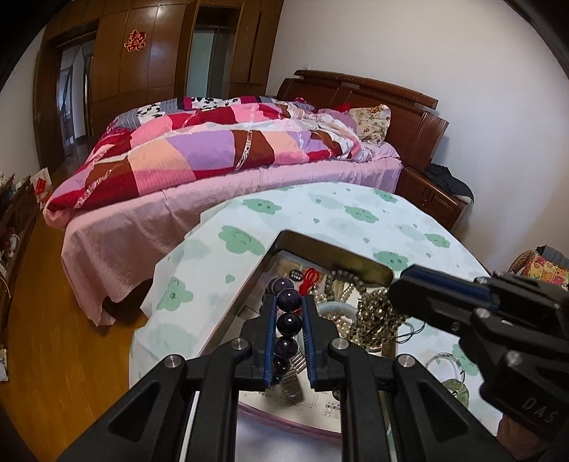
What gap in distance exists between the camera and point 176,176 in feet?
2.110

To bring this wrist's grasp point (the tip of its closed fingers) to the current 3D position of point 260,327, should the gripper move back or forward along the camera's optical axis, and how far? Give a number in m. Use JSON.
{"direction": "back", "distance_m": 0.039}

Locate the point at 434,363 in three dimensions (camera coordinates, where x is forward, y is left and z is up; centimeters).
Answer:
(19.2, -17.9, -14.4)

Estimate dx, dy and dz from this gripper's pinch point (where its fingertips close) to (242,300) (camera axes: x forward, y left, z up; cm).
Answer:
(7.2, 4.3, -1.8)

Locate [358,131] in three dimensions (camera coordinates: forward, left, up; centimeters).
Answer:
(140.1, -52.6, 83.5)

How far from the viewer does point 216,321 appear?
0.200m

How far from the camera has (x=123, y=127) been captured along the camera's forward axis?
0.954 metres

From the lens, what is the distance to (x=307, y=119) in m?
1.344

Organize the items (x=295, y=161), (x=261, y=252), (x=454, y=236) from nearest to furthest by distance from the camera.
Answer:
(x=261, y=252), (x=295, y=161), (x=454, y=236)

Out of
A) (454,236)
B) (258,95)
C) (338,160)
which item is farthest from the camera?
(258,95)

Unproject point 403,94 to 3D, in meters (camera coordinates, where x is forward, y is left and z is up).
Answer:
(1.270, -0.942, 1.217)

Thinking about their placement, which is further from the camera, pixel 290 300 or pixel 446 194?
pixel 446 194

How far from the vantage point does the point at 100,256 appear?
20.75 inches

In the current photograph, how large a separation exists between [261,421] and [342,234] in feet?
0.964

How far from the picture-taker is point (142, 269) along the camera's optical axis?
2.170ft

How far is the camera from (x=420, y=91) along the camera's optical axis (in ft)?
4.021

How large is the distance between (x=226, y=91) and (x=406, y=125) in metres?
2.458

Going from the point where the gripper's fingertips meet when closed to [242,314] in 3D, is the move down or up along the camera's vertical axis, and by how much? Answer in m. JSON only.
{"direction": "down", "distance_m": 0.035}

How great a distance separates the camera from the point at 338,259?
267 millimetres

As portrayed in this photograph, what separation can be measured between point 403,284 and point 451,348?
0.236 metres

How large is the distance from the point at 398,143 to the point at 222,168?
137.2 centimetres

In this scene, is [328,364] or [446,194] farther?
[446,194]

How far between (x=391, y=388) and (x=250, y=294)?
0.188m

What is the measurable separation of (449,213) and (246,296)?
1.465 metres

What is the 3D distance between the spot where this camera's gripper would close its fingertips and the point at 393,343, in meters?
0.119

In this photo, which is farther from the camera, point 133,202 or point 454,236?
point 454,236

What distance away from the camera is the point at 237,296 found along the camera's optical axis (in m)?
0.173
